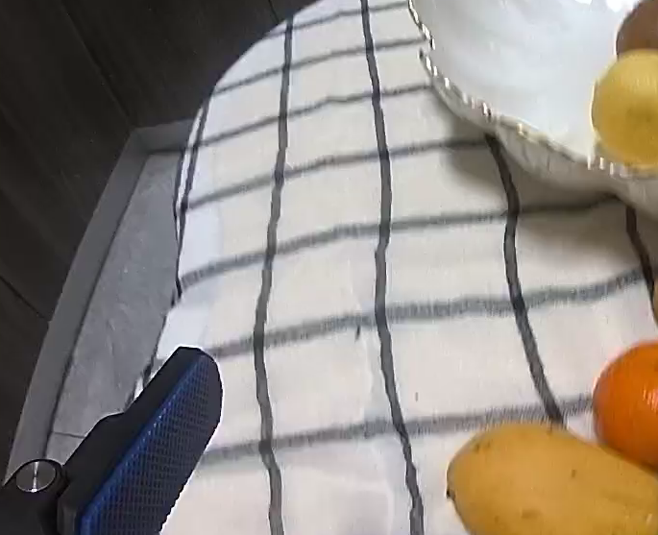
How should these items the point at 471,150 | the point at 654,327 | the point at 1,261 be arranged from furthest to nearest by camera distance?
the point at 1,261 > the point at 471,150 > the point at 654,327

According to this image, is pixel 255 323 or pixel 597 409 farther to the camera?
pixel 255 323

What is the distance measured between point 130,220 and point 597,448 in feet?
3.548

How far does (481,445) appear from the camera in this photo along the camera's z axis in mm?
185

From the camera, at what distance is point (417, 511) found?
0.682 ft

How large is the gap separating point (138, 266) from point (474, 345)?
0.911 metres

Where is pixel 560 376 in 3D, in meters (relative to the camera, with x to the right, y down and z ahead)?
(0.090, 0.046, 0.220)

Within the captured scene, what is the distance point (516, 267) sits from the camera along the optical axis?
254 mm

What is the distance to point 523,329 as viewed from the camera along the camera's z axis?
0.237 metres

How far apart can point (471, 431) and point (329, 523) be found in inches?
2.62

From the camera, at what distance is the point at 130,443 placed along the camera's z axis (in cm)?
8.8

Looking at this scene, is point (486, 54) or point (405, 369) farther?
point (486, 54)

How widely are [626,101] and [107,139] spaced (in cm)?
103.8

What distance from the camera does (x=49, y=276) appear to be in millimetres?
924

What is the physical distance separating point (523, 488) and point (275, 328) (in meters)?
0.142

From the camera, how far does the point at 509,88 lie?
0.305 metres

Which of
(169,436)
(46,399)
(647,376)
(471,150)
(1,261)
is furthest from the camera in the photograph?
(46,399)

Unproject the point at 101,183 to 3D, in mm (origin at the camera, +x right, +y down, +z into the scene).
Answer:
(-440, -143, 1065)

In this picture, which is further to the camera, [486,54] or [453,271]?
[486,54]

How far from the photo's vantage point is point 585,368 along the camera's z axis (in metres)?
0.218

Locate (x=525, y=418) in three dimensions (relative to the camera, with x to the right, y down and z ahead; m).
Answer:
(0.073, 0.060, 0.215)

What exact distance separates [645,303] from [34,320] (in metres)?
0.907

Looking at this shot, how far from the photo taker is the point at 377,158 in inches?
12.63
